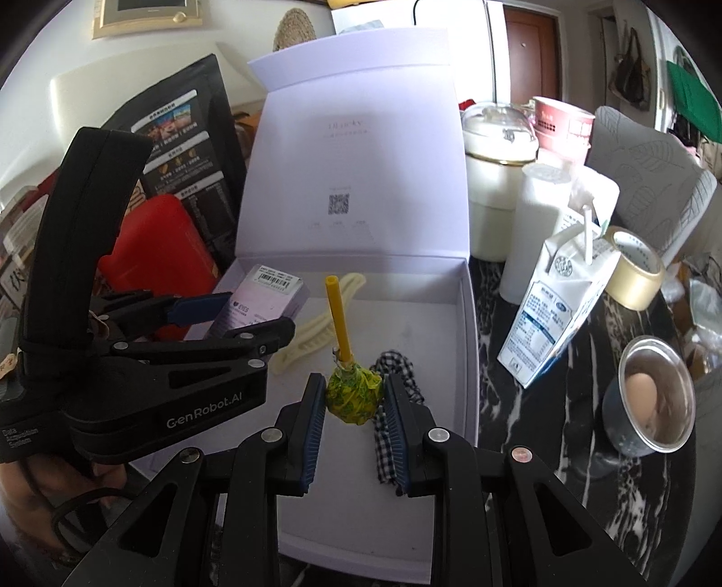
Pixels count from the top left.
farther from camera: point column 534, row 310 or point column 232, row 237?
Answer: Point column 232, row 237
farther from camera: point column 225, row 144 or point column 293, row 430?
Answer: Point column 225, row 144
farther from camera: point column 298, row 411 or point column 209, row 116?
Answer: Point column 209, row 116
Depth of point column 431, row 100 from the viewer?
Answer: About 8.2 inches
